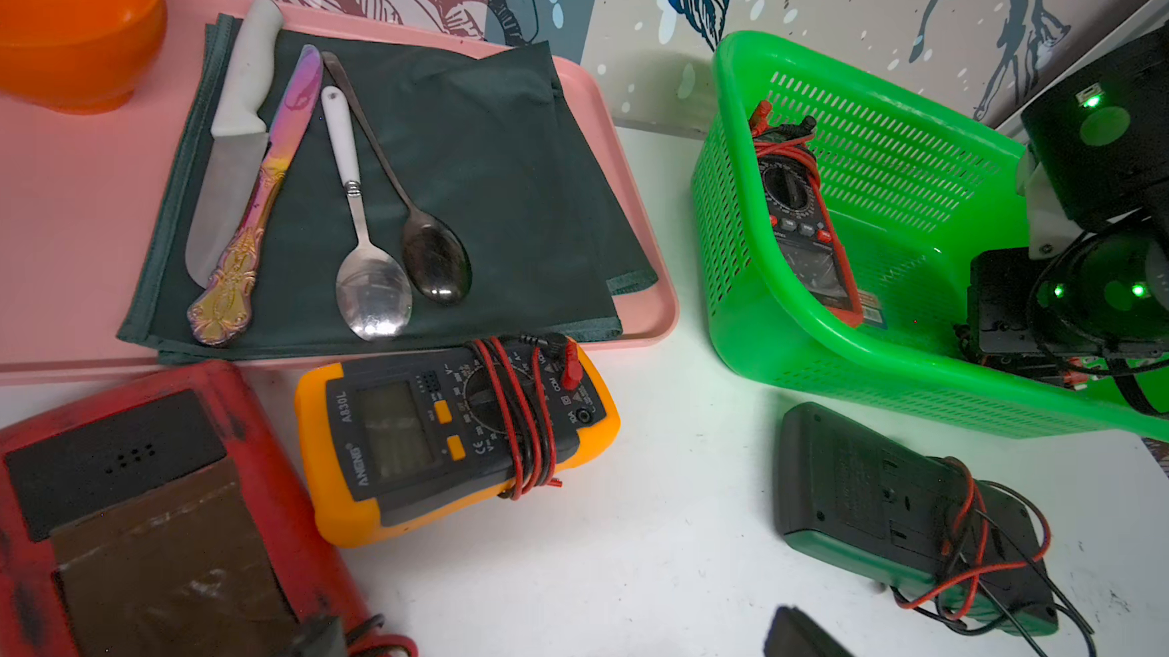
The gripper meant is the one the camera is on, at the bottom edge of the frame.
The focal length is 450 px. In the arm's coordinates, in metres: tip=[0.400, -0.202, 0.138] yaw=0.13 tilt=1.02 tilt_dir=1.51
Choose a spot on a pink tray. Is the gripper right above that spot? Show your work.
Pink tray: pixel (43, 186)
Where the gripper would land: (472, 639)
Error right in the image ~ -0.233 m
Error up in the image ~ 0.185 m
Image right, in the arm's axes = (cos(yaw), sin(yaw)) = (cos(0.13), sin(0.13)) = (0.992, 0.130)
Image up, in the arm's axes = (-sin(yaw), cos(yaw)) = (-0.130, 0.992)
Move = error right * image right + error up * image up = -0.233 * (0.992, 0.130) + 0.185 * (-0.130, 0.992) = (-0.255, 0.153) m
Goal = tip + move = (0.400, -0.202) + (-0.255, 0.153) = (0.145, -0.049) m
Distance to move = sqrt((-0.255)**2 + 0.153**2) = 0.297 m
Lined up (within 0.02 m)? 0.297 >= 0.02, so no
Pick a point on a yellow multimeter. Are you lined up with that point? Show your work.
Yellow multimeter: pixel (403, 435)
Where the gripper would land: (472, 639)
Error right in the image ~ -0.042 m
Error up in the image ~ 0.068 m
Image right, in the arm's axes = (cos(yaw), sin(yaw)) = (cos(0.13), sin(0.13)) = (0.992, 0.130)
Image up, in the arm's axes = (-sin(yaw), cos(yaw)) = (-0.130, 0.992)
Move = error right * image right + error up * image up = -0.042 * (0.992, 0.130) + 0.068 * (-0.130, 0.992) = (-0.051, 0.062) m
Goal = tip + move = (0.400, -0.202) + (-0.051, 0.062) = (0.349, -0.140) m
Distance to move = sqrt((-0.051)**2 + 0.062**2) = 0.080 m
Lined up (within 0.02 m)? 0.080 >= 0.02, so no
